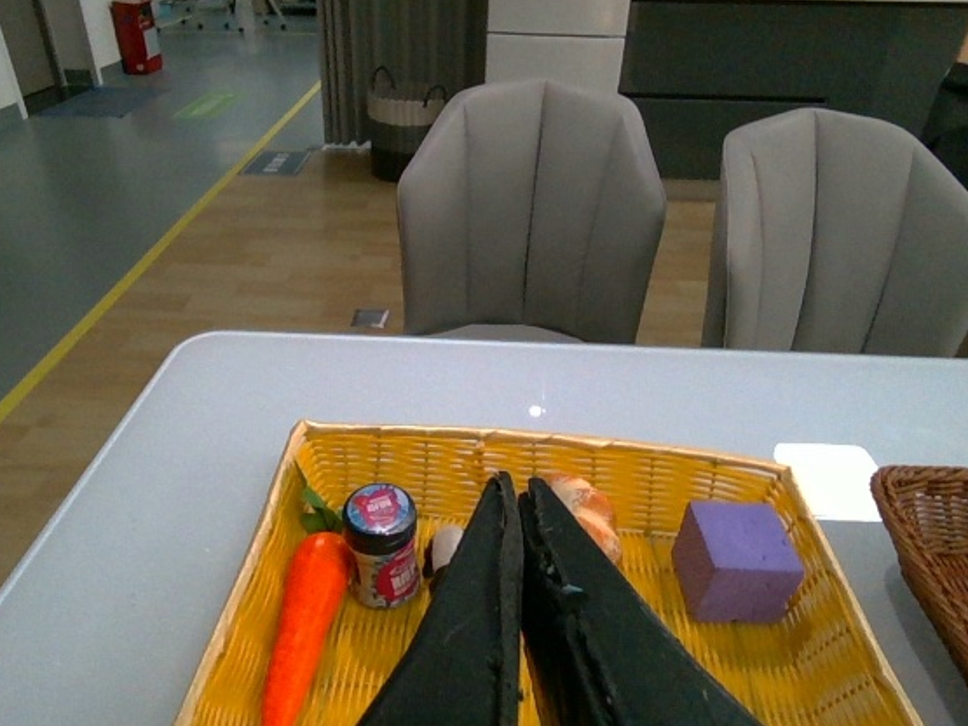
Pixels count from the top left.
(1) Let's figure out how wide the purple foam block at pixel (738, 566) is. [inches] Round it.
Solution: That'd be about 3 in.
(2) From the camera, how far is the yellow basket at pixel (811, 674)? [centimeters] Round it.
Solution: Its depth is about 43 cm.
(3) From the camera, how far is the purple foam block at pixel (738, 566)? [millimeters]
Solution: Its depth is about 437 mm.
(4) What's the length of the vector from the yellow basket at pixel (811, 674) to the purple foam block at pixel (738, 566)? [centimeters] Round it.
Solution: Looks like 8 cm.
